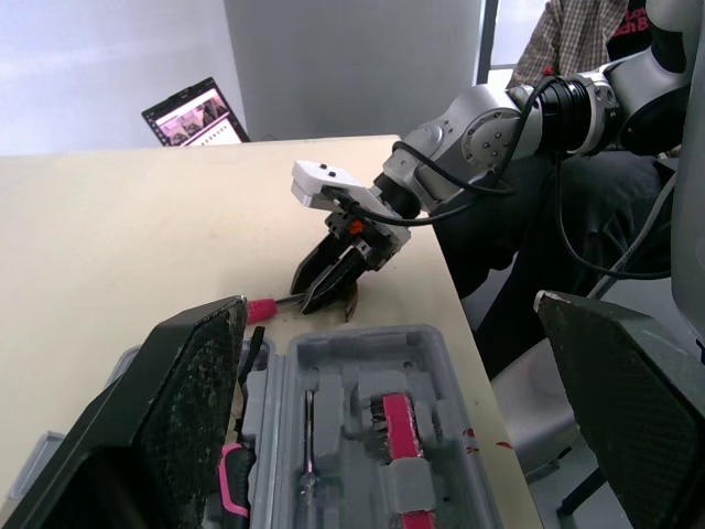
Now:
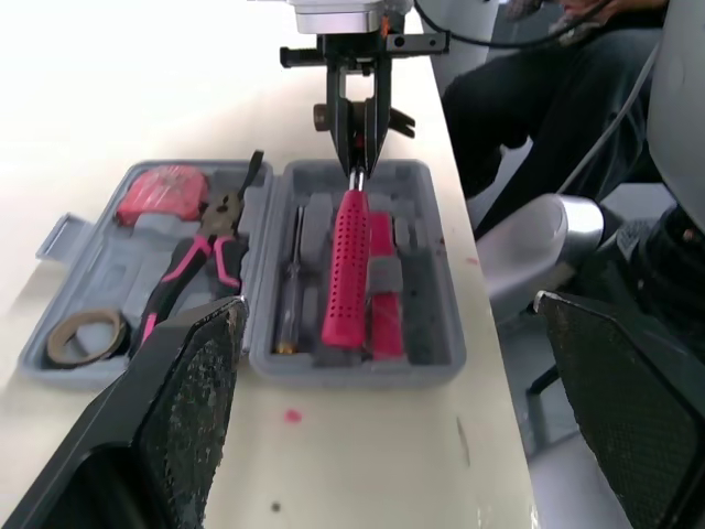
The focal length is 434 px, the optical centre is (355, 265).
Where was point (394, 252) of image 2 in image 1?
[420, 451]
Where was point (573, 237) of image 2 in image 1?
hidden
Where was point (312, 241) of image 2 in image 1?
[326, 439]
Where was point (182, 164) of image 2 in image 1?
hidden
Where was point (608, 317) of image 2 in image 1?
on the gripper
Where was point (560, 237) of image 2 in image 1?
hidden
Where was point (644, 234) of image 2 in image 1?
hidden
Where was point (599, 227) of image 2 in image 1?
hidden
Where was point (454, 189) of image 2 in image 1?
[469, 350]
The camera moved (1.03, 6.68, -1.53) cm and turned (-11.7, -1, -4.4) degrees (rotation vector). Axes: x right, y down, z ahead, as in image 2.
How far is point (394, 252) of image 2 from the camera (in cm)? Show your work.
Match in image 1: (420, 451)
Lens distortion: small
Corrected for the turn = (420, 451) rotated by (11.7, 1, 4.4) degrees = (413, 358)
Disparity in y = 358 - 252 = 106 px
Pixels from centre = 358 - 265 = 93 px
Depth = (focal length * move down - pixels from centre * move ahead) / disparity = (434 * 6.68 - 93 * (-1.53)) / 106 = (2899.12 - (-142.29)) / 106 = 3041.41 / 106 = 28.7 cm
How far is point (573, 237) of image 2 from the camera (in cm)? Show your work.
Match in image 1: hidden, so can't triangulate
Depth by eye ~ 40.4 cm
